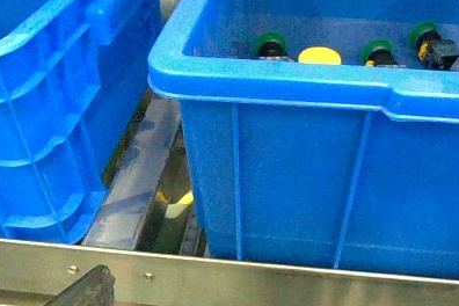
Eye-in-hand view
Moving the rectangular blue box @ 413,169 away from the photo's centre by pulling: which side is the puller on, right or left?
Right.
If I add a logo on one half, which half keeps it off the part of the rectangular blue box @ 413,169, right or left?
Left.
